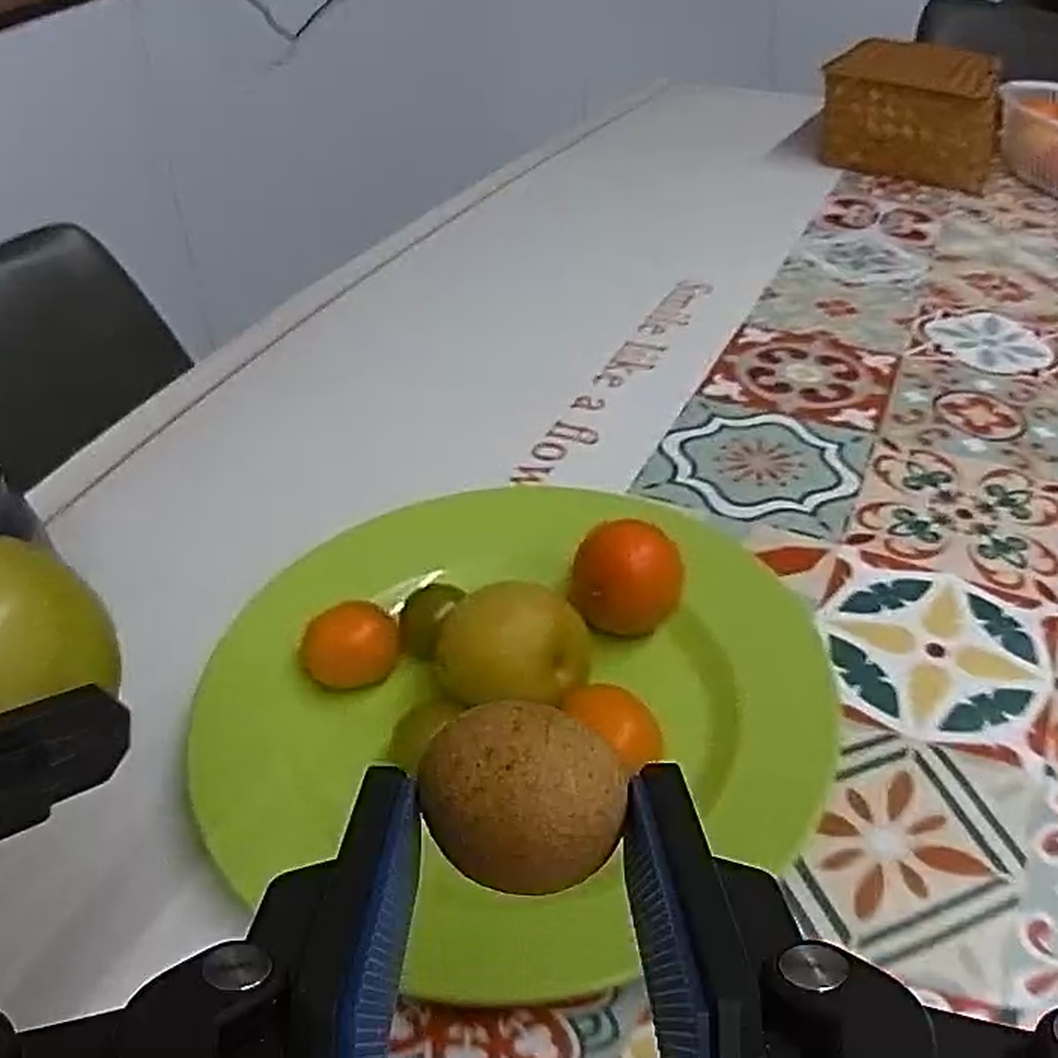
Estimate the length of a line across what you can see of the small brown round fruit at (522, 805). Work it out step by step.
True size: about 2.5 cm
Edges: (522, 702), (522, 894)
Size in the image = 894 - 702 = 192 px
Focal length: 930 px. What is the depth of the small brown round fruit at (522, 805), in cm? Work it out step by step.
Distance = focal length * true size / size in the image = 930 * 2.5 / 192 = 12.1 cm
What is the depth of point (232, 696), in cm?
31.5
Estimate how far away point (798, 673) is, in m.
0.302
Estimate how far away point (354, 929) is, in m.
0.079
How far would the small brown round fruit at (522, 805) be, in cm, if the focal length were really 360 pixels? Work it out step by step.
Distance = focal length * true size / size in the image = 360 * 2.5 / 192 = 4.7 cm
